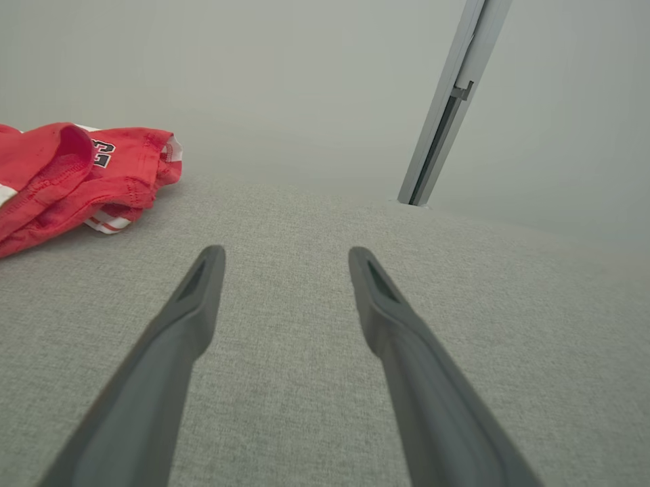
**Which one is more in the foreground, the spot at pixel (224, 318) or the spot at pixel (430, 239)?**
I'd say the spot at pixel (224, 318).

**Please report the distance between the lens and the spot at pixel (261, 294).**
That's 9.3 in.

**Please tell me whether the spot at pixel (63, 133) or the spot at pixel (254, 28) is farther from the camera.**
Looks like the spot at pixel (254, 28).

**I want to know how far the spot at pixel (364, 358) is from the camera.**
Its depth is about 8.3 in.

**From this vantage point, how far off is the spot at pixel (305, 166)?**
Approximately 27.7 in.

**Distance, the spot at pixel (63, 133) to the spot at pixel (430, 239)?**
Straight line: 13.4 in.

